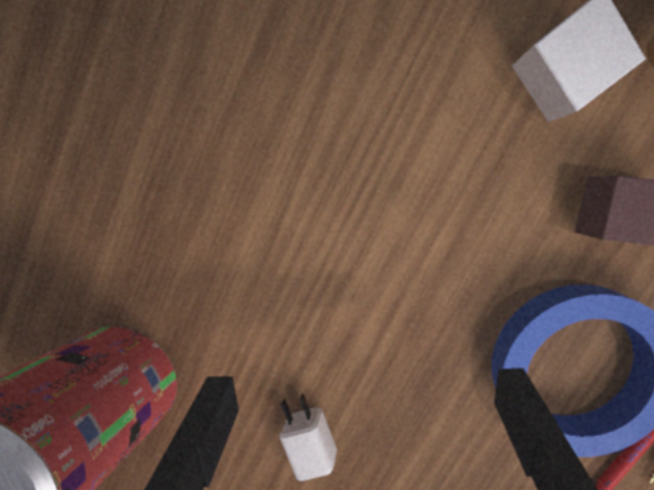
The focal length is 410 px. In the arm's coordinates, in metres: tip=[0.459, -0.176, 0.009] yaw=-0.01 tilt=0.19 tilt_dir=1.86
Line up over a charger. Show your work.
Charger: pixel (308, 441)
Going straight down, the gripper lands at: (374, 308)
Gap right in the picture ≈ -0.041 m
Gap up in the picture ≈ -0.077 m
Picture right, in the arm's axes = (cos(yaw), sin(yaw)) = (cos(-0.01), sin(-0.01)) = (1.000, -0.010)
Picture up, in the arm's axes = (-sin(yaw), cos(yaw)) = (0.010, 1.000)
Move = gap right * picture right + gap up * picture up = -0.041 * (1.000, -0.010) + (-0.077) * (0.010, 1.000) = (-0.042, -0.077) m
Goal = tip + move = (0.459, -0.176) + (-0.042, -0.077) = (0.417, -0.253) m
Distance to move = sqrt((-0.042)^2 + (-0.077)^2) = 0.088 m
Lined up before moving (within 0.02 m)? 0.088 >= 0.02, so no
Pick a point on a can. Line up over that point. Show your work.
Can: pixel (50, 439)
Going straight down, the gripper lands at: (374, 308)
Gap right in the picture ≈ -0.137 m
Gap up in the picture ≈ -0.028 m
Picture right, in the arm's axes = (cos(yaw), sin(yaw)) = (cos(-0.01), sin(-0.01)) = (1.000, -0.010)
Picture up, in the arm's axes = (-sin(yaw), cos(yaw)) = (0.010, 1.000)
Move = gap right * picture right + gap up * picture up = -0.137 * (1.000, -0.010) + (-0.028) * (0.010, 1.000) = (-0.137, -0.027) m
Goal = tip + move = (0.459, -0.176) + (-0.137, -0.027) = (0.322, -0.203) m
Distance to move = sqrt((-0.137)^2 + (-0.027)^2) = 0.140 m
Lined up before moving (within 0.02 m)? 0.140 >= 0.02, so no
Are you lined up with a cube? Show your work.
Cube: pixel (628, 209)
Going straight down, the gripper lands at: (374, 308)
Gap right in the picture ≈ 0.132 m
Gap up in the picture ≈ 0.062 m
Picture right, in the arm's axes = (cos(yaw), sin(yaw)) = (cos(-0.01), sin(-0.01)) = (1.000, -0.010)
Picture up, in the arm's axes = (-sin(yaw), cos(yaw)) = (0.010, 1.000)
Move = gap right * picture right + gap up * picture up = 0.132 * (1.000, -0.010) + 0.062 * (0.010, 1.000) = (0.133, 0.061) m
Goal = tip + move = (0.459, -0.176) + (0.133, 0.061) = (0.592, -0.115) m
Distance to move = sqrt(0.133^2 + 0.061^2) = 0.146 m
Lined up (within 0.02 m)? 0.146 >= 0.02, so no
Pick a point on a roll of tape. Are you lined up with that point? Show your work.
Roll of tape: pixel (644, 378)
Going straight down, the gripper lands at: (374, 308)
Gap right in the picture ≈ 0.165 m
Gap up in the picture ≈ -0.042 m
Picture right, in the arm's axes = (cos(yaw), sin(yaw)) = (cos(-0.01), sin(-0.01)) = (1.000, -0.010)
Picture up, in the arm's axes = (-sin(yaw), cos(yaw)) = (0.010, 1.000)
Move = gap right * picture right + gap up * picture up = 0.165 * (1.000, -0.010) + (-0.042) * (0.010, 1.000) = (0.165, -0.044) m
Goal = tip + move = (0.459, -0.176) + (0.165, -0.044) = (0.624, -0.220) m
Distance to move = sqrt(0.165^2 + (-0.044)^2) = 0.171 m
Lined up (within 0.02 m)? 0.171 >= 0.02, so no
